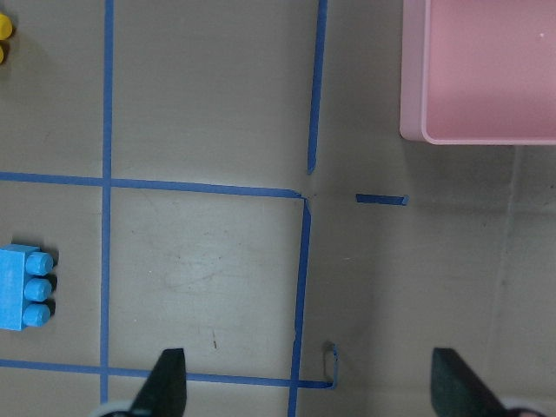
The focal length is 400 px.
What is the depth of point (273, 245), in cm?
48.7
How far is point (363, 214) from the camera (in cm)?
48.1
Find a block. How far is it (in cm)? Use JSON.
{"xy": [23, 291], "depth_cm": 46.7}
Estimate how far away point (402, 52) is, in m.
0.45
